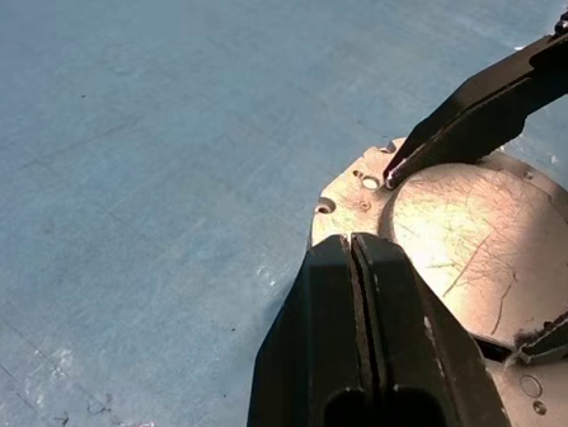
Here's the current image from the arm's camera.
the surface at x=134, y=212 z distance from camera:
18 cm
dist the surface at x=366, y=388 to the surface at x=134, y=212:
14 cm
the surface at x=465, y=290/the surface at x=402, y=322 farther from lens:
the surface at x=465, y=290
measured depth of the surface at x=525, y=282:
13 cm
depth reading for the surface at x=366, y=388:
6 cm
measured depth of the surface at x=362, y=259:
8 cm
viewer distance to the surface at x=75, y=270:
17 cm
